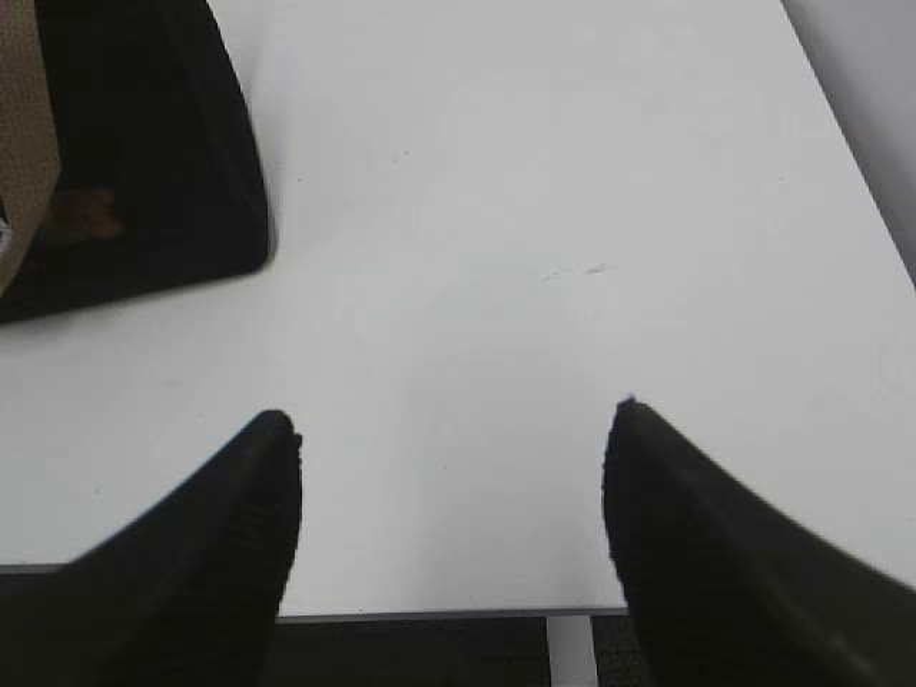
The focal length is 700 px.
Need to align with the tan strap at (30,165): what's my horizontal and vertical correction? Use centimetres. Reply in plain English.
The in-plane displacement between the gripper axis and the tan strap at (30,165) amounts to 18.1 centimetres to the left and 0.5 centimetres up.

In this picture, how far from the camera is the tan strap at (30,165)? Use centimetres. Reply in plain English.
The camera sees the tan strap at (30,165) at a depth of 30.9 centimetres.

